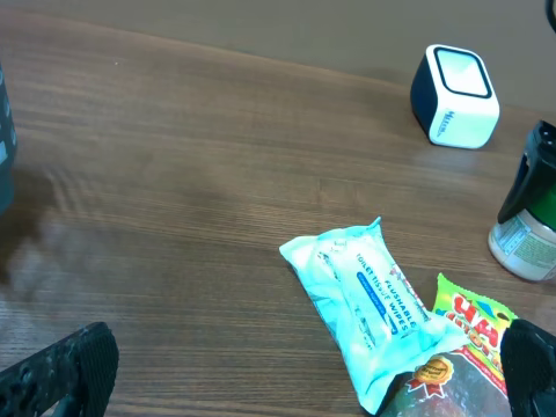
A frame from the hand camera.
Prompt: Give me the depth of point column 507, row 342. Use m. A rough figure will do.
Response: about 0.09 meters

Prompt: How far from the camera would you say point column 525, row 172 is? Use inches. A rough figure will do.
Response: about 12 inches

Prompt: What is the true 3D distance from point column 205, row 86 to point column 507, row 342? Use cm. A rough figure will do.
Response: about 46 centimeters

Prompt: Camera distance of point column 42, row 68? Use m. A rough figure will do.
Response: about 0.45 meters

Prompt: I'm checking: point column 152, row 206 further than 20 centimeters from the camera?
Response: yes

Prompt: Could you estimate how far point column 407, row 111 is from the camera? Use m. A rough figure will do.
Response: about 0.53 meters

